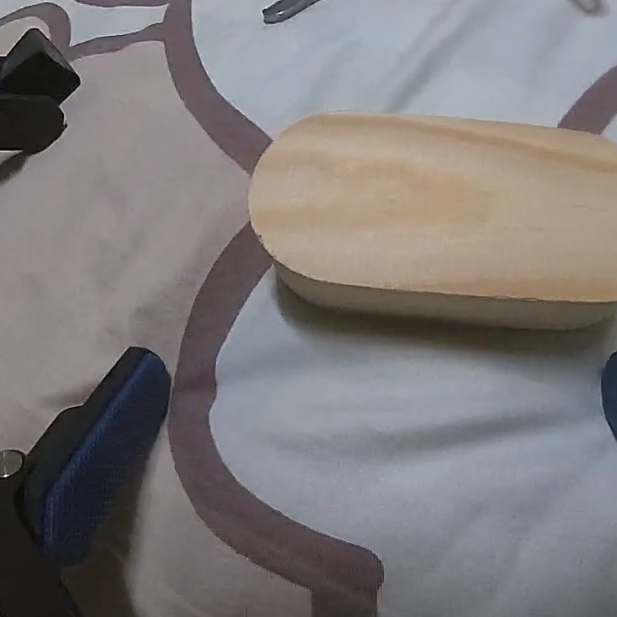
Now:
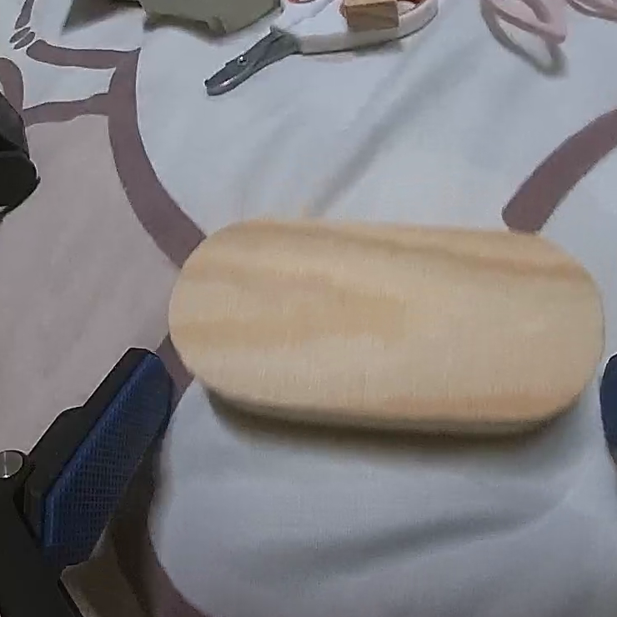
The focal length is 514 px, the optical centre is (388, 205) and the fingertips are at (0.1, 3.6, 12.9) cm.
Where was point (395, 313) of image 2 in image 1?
[470, 202]
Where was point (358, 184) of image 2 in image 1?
[420, 100]
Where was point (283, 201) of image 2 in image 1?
[350, 112]
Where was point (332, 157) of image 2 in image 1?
[394, 75]
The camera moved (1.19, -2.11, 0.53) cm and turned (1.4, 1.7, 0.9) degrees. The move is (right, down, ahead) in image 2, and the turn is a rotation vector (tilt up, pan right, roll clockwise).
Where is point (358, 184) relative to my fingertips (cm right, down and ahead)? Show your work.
Same point in image 1: (420, 100)
Lens distortion: small
With the camera's turn undone = (420, 100) rotated by (-1.4, -1.7, -0.9) degrees = (403, 113)
Disparity in y = 113 − 184 = -71 px
Pixels from centre = 113 − 205 = -92 px
Depth = (focal length × move down − pixels from centre × move ahead) ÷ disparity = (514 × (-2.11) − (-92) × 0.53) ÷ (-71) = (-1084.54 − (-48.76)) ÷ (-71) = -1035.78 ÷ (-71) = 14.6 cm
Right of the camera = (x − centre x) × depth ÷ focal length = (358 − 388) × 14.6 ÷ 514 = -0.9 cm
Down from the camera = (y − centre y) × depth ÷ focal length = (184 − 205) × 14.6 ÷ 514 = -0.6 cm
From the fingertips = (right, down, depth) − fingertips = (-0.9, -0.6, 14.6) − (0.1, 3.6, 12.9) = (-1.0, -4.2, 1.7) cm
Between the fingers? no
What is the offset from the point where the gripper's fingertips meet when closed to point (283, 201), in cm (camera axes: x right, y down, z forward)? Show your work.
Same point in image 1: (350, 112)
Lens distortion: small
With the camera's turn undone = (350, 112) rotated by (-1.4, -1.7, -0.9) degrees = (333, 125)
Disparity in y = 125 − 201 = -76 px
Pixels from centre = 125 − 205 = -80 px
Depth = (focal length × move down − pixels from centre × move ahead) ÷ disparity = (514 × (-2.11) − (-80) × 0.53) ÷ (-76) = (-1084.54 − (-42.4)) ÷ (-76) = -1042.14 ÷ (-76) = 13.7 cm
Right of the camera = (x − centre x) × depth ÷ focal length = (283 − 388) × 13.7 ÷ 514 = -2.8 cm
Down from the camera = (y − centre y) × depth ÷ focal length = (201 − 205) × 13.7 ÷ 514 = -0.1 cm
From the fingertips = (right, down, depth) − fingertips = (-2.8, -0.1, 13.7) − (0.1, 3.6, 12.9) = (-2.9, -3.7, 0.8) cm
Between the fingers? no
